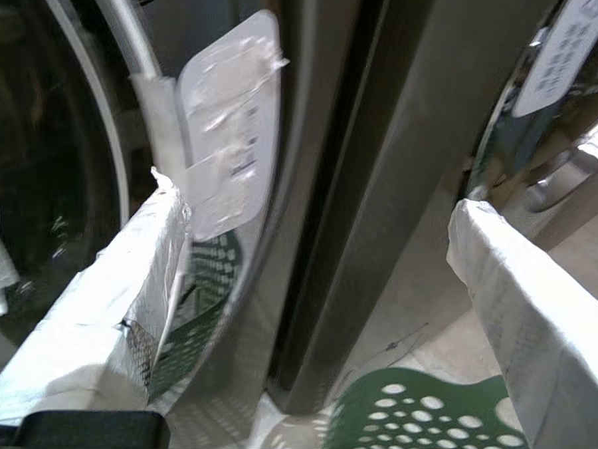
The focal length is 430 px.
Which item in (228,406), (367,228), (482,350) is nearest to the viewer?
(367,228)

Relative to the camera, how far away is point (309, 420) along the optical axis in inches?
25.93

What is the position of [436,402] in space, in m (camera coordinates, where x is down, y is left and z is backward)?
(0.170, -0.131, -0.413)

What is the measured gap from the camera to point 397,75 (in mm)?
263

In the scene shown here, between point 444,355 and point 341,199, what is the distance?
0.578 meters

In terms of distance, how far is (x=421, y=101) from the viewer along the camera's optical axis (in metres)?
0.282

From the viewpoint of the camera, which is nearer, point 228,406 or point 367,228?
point 367,228

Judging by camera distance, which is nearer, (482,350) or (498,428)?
(498,428)

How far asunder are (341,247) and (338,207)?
1.82 inches

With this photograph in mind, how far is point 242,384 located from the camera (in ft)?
1.495

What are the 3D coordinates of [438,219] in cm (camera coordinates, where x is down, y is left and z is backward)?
(-0.6, -13.2, -41.4)

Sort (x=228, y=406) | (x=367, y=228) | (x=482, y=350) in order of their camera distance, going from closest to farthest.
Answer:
(x=367, y=228), (x=228, y=406), (x=482, y=350)

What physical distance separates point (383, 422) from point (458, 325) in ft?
1.460

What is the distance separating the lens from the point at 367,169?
31.5 centimetres

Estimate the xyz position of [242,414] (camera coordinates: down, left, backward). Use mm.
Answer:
(233, 71, -522)

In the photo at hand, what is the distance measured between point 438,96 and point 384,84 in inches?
1.62

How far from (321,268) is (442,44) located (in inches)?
8.33

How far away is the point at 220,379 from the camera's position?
40.0 cm

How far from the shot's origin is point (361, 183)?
1.062ft

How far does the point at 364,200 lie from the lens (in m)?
0.336

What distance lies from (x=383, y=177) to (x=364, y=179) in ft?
0.050

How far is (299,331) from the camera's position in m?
0.468
